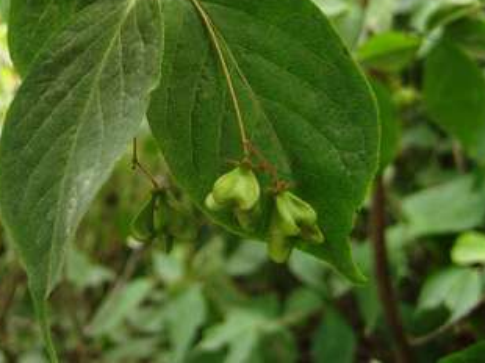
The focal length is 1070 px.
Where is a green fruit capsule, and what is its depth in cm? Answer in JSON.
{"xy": [237, 190], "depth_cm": 27.0}
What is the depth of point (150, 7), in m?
0.271
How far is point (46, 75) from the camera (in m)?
0.265
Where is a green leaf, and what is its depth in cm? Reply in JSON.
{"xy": [75, 127], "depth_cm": 25.7}
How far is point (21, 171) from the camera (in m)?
0.259
